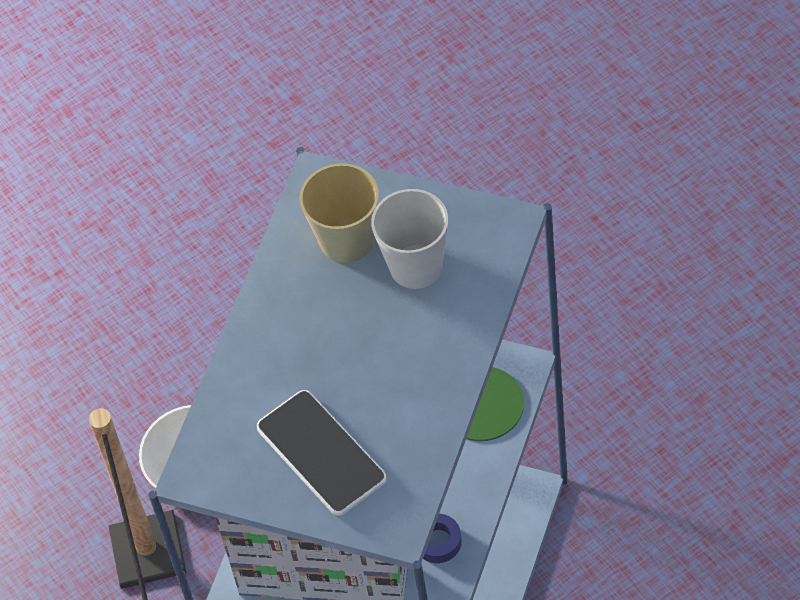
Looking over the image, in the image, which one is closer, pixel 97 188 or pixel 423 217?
pixel 423 217

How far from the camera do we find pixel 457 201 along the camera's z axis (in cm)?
290.2

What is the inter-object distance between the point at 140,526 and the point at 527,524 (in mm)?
505

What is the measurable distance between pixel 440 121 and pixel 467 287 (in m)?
0.959

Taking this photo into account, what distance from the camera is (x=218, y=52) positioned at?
3869mm

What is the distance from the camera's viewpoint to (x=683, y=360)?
11.535 ft

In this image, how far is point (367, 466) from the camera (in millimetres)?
2720

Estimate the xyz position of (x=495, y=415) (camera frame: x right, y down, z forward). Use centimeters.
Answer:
(11.5, 13.9, 310.9)

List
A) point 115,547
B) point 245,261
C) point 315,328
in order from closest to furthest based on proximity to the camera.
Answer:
point 315,328 < point 115,547 < point 245,261

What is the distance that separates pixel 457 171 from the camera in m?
3.716

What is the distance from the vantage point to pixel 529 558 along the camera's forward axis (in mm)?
3358

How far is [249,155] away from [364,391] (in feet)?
3.431

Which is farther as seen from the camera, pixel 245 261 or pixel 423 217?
pixel 245 261

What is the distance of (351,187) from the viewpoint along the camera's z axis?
9.378 feet

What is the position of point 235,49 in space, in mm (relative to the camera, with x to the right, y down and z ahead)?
(-247, -375, 3869)

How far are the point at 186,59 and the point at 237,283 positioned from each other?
16.31 inches

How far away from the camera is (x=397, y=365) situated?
9.164 ft
